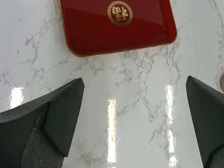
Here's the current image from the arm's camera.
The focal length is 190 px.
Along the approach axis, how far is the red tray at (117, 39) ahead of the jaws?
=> 0.192 m.
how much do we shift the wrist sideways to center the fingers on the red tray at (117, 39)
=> 0.036 m left.
